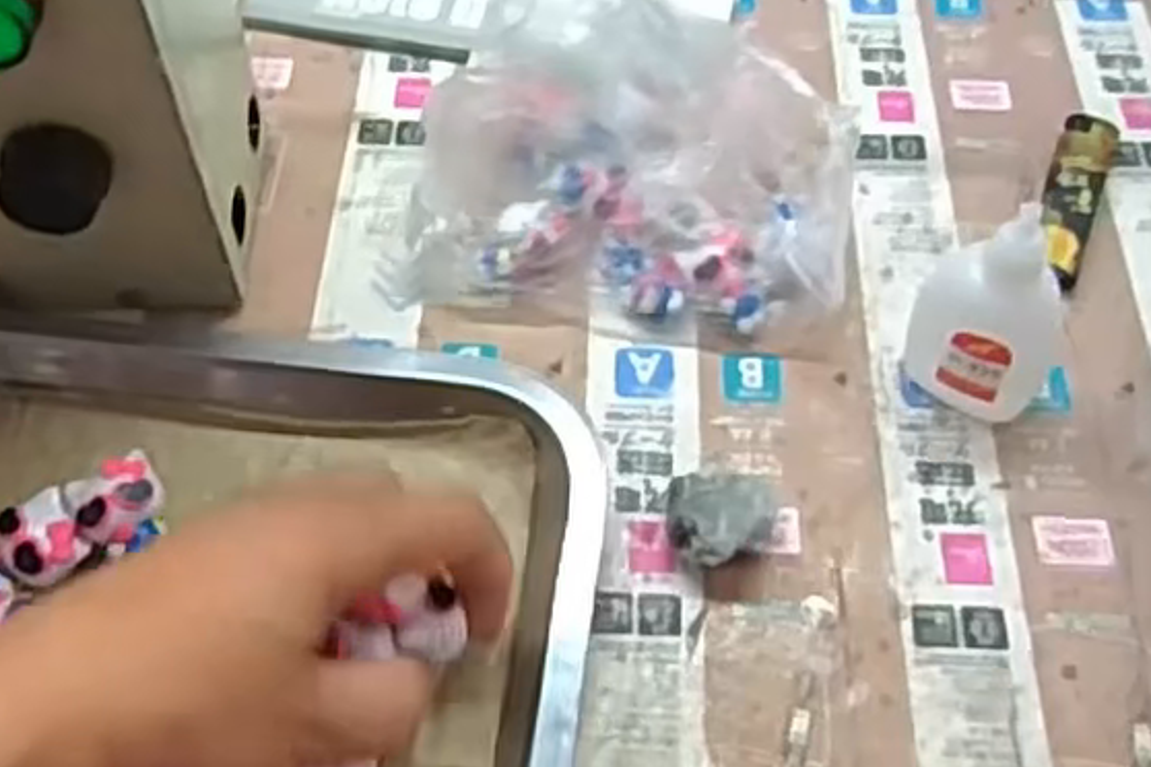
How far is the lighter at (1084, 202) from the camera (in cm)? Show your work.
Opposite edges: (1111, 122), (1057, 283)
Real span ≈ 6.4 cm
Span in the image = √((1111 − 1057)² + (283 − 122)²) = 170 px
Focal length ≈ 1340 px
Distance from the camera = focal length × real span ÷ span in the image = 1340 × 6.4 ÷ 170 = 50.4 cm
